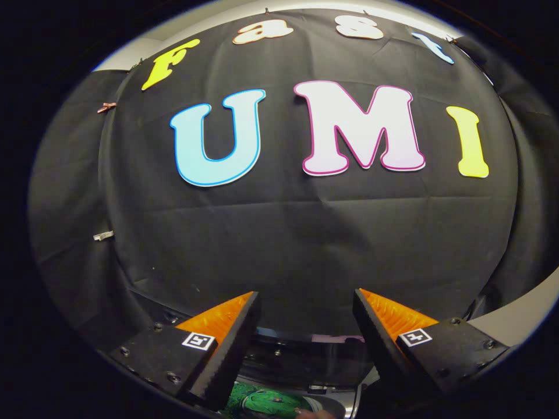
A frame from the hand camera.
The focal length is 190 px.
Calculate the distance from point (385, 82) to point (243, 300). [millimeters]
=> about 677 millimeters
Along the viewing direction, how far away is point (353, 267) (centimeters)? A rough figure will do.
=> about 51 centimeters
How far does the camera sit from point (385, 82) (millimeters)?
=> about 387 millimeters
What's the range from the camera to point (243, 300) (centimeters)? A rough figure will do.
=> about 13 centimeters
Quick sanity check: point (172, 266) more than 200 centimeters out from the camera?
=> no
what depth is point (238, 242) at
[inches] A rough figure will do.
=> about 22 inches
